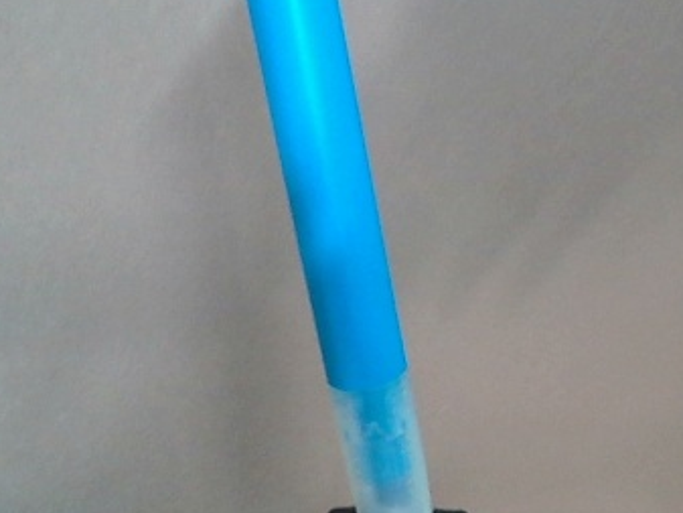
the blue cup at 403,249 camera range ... Not in this picture
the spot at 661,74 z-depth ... 23.9 centimeters
